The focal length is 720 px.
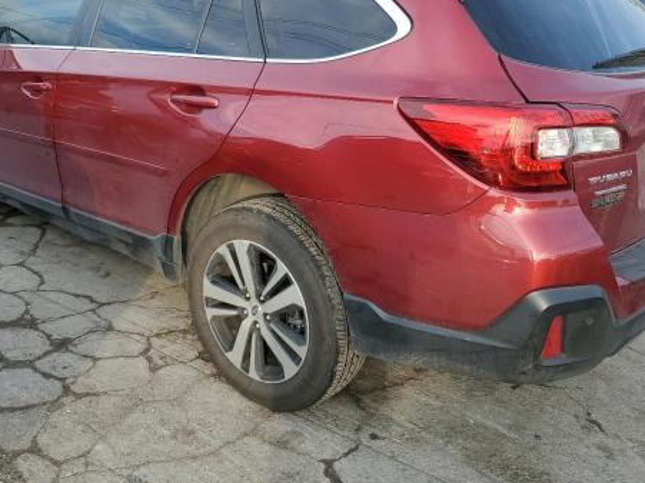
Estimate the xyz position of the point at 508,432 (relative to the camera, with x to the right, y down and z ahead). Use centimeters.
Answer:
(67, 68, 265)

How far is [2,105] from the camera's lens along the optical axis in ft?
11.3

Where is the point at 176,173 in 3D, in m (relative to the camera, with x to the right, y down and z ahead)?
(-0.56, -0.26, 2.69)

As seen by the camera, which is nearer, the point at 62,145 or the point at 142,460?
the point at 142,460

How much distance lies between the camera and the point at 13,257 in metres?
3.84

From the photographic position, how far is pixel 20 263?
3775 millimetres

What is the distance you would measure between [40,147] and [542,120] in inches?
93.4

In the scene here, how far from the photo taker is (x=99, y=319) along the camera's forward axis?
3.26m

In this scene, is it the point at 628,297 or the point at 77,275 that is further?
the point at 77,275

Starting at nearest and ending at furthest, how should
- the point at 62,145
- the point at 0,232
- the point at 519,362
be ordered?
the point at 519,362 < the point at 62,145 < the point at 0,232

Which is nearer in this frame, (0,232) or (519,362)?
(519,362)

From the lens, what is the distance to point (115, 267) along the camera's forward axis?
379cm

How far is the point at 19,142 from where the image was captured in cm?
344

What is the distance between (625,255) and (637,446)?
2.56ft

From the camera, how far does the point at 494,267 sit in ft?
6.50

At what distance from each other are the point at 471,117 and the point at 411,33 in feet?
1.15

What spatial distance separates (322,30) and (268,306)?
964 millimetres

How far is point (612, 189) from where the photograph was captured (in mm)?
2111

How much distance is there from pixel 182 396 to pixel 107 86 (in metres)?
1.28

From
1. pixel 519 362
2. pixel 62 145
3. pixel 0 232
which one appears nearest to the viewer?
pixel 519 362

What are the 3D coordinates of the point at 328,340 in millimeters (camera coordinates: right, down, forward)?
(18, 325, 2372)

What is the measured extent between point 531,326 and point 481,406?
2.91 feet

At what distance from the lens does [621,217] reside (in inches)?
86.4
